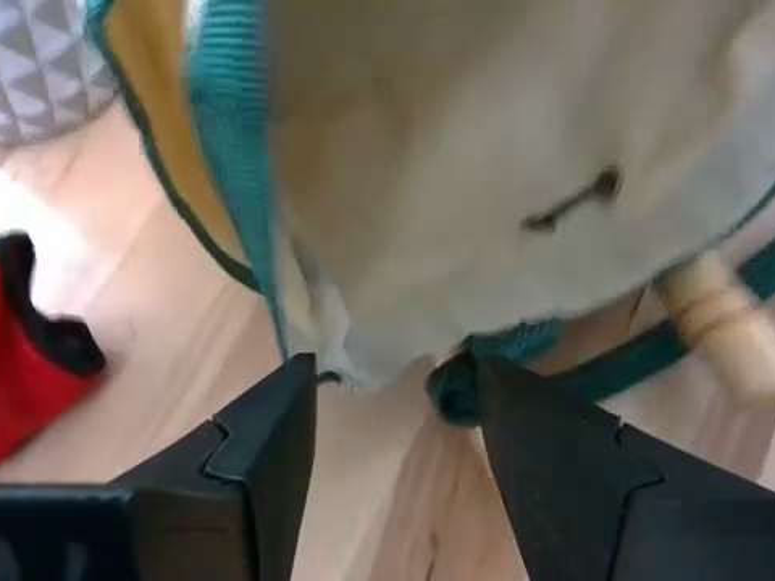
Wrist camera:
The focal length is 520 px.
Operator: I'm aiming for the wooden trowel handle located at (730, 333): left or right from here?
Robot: Right.
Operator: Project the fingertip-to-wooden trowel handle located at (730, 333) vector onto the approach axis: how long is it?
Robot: 16 millimeters.
